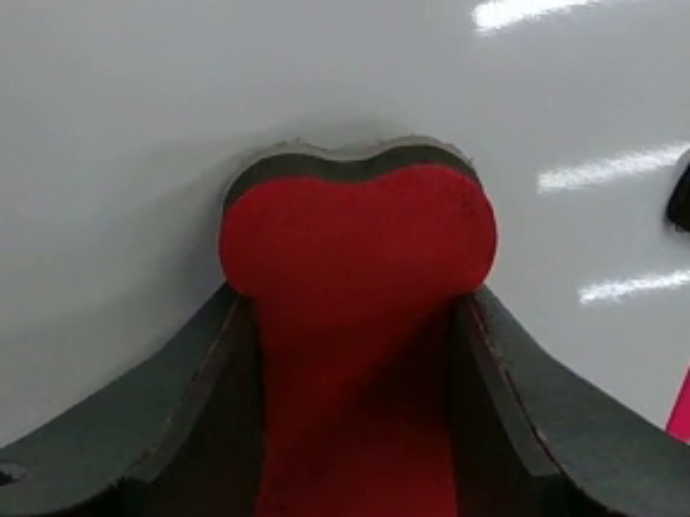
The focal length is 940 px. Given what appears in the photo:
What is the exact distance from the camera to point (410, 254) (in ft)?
0.44

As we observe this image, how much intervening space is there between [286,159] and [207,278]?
24mm

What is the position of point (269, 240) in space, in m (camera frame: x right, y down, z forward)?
(-0.010, -0.003, 0.131)

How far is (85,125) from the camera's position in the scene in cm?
13.8

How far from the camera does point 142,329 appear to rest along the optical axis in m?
0.15

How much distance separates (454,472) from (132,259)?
5.9 cm

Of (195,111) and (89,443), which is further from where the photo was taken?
(195,111)

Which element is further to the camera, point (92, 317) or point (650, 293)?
point (650, 293)

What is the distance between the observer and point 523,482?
8.1cm

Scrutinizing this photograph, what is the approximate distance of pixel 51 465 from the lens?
3.06 inches

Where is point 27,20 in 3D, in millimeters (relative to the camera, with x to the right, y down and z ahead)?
(-45, -34, 132)

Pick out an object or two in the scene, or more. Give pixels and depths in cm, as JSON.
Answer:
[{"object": "red bone-shaped eraser", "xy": [355, 319], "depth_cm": 13.7}]

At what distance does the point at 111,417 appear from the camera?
3.62 inches

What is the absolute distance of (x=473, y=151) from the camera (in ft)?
0.51

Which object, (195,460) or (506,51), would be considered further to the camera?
(506,51)

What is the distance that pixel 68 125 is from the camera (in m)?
0.14

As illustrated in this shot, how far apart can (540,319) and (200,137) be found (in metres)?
0.07

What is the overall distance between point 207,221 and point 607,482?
8.8cm
